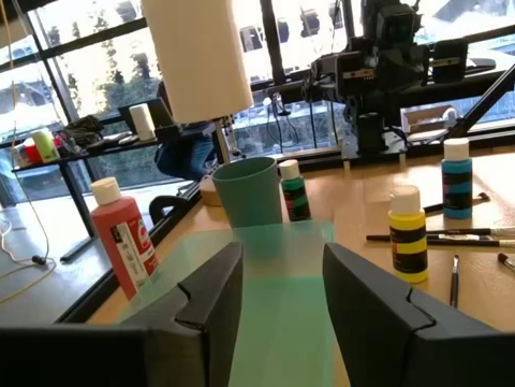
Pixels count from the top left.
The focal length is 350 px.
Which way would a fan aimed from the white cap at (104, 187) at the blue bottle at (457, 165) push the air, right or left as seen by the camera?
Right

Asked which side of the blue bottle at (457, 165) the white cap at (104, 187) is on, which answer would be a lie, right or left?
Right

